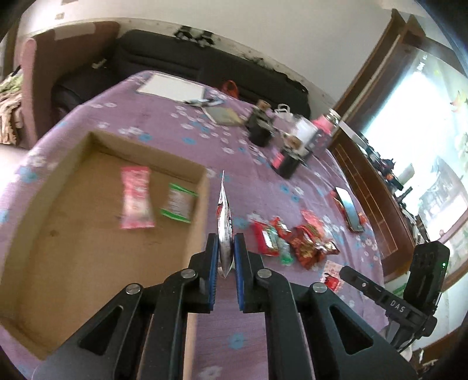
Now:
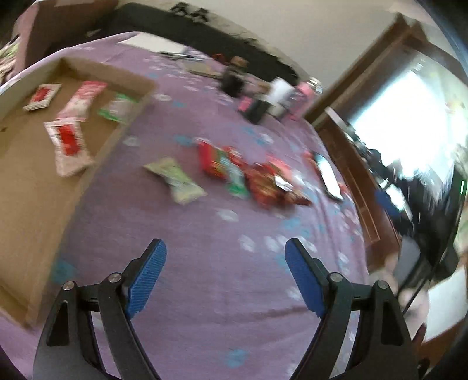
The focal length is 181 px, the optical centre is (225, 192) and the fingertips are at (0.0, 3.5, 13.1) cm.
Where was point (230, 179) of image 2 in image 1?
[281, 252]
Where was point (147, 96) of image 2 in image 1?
[203, 184]
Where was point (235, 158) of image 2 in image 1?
[281, 231]
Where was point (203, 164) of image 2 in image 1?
[261, 246]
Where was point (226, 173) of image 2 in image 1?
[278, 250]
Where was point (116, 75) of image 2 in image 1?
[161, 157]
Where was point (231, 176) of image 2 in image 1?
[282, 250]
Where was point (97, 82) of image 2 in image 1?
[140, 166]
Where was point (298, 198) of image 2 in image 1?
[329, 250]
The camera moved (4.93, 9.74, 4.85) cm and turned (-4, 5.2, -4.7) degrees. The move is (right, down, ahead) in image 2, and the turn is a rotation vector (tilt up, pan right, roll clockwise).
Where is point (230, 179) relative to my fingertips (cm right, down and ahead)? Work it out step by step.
Match in image 1: (281, 252)
Lens distortion: too large to triangulate
Depth by eye ~ 22.2 cm
Right of the camera = (x - centre x) * depth / focal length = (230 - 225) * 22.2 / 181 = 0.6 cm
Down from the camera = (y - centre y) * depth / focal length = (179 - 192) * 22.2 / 181 = -1.6 cm
From the fingertips = (right, down, depth) - fingertips = (0.6, -1.6, 22.2) - (0.0, 3.5, 13.1) = (0.6, -5.1, 9.1) cm
Between the fingers? no
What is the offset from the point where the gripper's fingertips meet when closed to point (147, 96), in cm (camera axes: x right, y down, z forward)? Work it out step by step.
Match in image 1: (203, 184)
Lens distortion: too large to triangulate
Depth by eye ~ 18.4 cm
Right of the camera ~ -9.5 cm
Down from the camera ~ -11.7 cm
From the fingertips = (right, down, depth) - fingertips = (-9.5, -11.7, 18.4) - (0.0, 3.5, 13.1) = (-9.5, -15.2, 5.3) cm
Between the fingers? no
